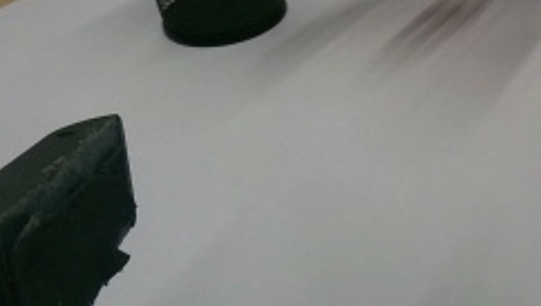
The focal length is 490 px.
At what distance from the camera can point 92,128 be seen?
0.091 m

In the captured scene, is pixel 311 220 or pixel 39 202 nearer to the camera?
pixel 39 202

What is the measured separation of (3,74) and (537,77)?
312mm

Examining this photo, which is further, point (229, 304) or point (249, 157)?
point (249, 157)

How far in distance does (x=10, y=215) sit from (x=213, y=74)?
0.718ft

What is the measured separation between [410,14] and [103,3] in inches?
9.25

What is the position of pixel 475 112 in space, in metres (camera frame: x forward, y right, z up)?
(0.218, 0.095, 0.019)

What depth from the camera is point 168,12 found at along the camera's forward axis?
30.1cm

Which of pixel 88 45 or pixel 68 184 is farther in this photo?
pixel 88 45

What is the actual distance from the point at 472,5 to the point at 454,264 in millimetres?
201

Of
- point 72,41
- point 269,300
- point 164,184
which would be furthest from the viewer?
point 72,41

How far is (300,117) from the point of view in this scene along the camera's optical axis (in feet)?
0.775

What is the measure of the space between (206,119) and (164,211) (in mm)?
62

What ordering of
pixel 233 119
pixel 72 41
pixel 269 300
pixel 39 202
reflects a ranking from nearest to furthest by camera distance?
1. pixel 39 202
2. pixel 269 300
3. pixel 233 119
4. pixel 72 41

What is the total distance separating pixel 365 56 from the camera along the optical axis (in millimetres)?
269

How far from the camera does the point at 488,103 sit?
22.1 centimetres

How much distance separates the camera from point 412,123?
0.718 ft

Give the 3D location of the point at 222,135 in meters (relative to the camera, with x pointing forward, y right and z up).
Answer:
(0.235, -0.022, 0.009)

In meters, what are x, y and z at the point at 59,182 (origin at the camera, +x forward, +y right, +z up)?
(0.077, -0.032, -0.004)

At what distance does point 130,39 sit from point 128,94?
71 mm

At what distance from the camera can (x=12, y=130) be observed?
10.49 inches

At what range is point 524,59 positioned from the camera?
24.4 centimetres

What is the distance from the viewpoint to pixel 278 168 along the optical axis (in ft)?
0.692
